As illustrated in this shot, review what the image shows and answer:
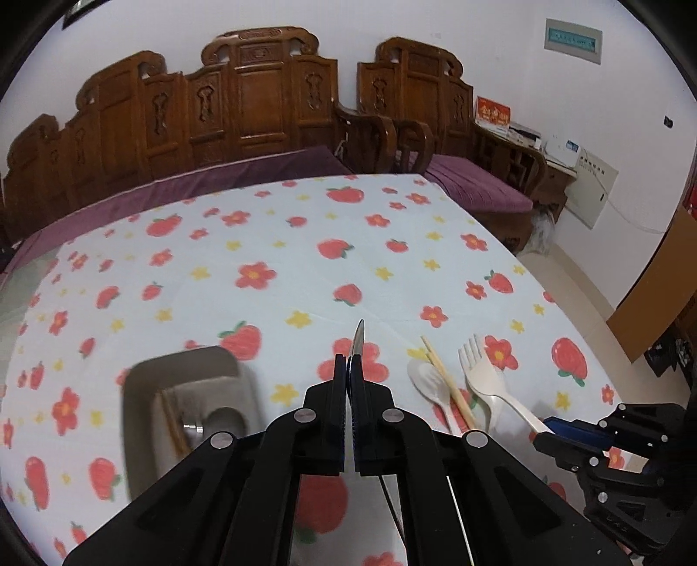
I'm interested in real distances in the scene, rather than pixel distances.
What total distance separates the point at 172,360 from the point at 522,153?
144.8 centimetres

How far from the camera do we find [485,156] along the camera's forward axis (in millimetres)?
1171

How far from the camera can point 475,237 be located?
470mm

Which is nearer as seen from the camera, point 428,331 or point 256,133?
point 428,331

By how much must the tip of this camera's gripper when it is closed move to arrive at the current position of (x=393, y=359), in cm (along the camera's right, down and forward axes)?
(4.8, 3.3, 14.8)

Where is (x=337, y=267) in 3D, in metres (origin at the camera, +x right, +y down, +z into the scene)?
(-0.015, -0.039, 0.372)

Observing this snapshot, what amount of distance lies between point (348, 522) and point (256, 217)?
0.468m

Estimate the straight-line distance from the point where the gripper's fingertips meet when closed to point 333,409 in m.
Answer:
0.045

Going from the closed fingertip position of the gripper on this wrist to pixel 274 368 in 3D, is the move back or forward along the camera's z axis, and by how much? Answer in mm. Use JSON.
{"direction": "forward", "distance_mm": 129}

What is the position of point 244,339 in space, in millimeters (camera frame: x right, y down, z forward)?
(-116, 48, 280)

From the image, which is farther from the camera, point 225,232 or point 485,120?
point 485,120

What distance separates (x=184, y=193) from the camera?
0.773 m

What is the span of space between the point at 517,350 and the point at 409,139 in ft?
2.653

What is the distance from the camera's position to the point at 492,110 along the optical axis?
1156mm

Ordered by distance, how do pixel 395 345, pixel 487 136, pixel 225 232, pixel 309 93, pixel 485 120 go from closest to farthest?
pixel 395 345
pixel 225 232
pixel 309 93
pixel 487 136
pixel 485 120

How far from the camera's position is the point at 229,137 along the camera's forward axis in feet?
3.059

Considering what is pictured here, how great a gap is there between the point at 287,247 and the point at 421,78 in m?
1.293

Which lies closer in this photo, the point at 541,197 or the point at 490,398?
the point at 490,398

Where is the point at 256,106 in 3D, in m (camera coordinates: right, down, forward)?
(-0.396, -0.824, 0.898)

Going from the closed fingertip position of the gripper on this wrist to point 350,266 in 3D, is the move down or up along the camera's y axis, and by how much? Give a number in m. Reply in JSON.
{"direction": "up", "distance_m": 0.077}

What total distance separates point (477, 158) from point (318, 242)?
132.3 cm

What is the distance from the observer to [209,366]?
22.3 cm

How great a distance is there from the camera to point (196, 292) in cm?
32.0

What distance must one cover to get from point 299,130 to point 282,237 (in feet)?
2.914

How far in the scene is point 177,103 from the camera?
0.754m

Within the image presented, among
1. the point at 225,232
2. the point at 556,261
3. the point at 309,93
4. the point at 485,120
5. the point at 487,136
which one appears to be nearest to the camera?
the point at 225,232

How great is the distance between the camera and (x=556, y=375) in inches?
10.51
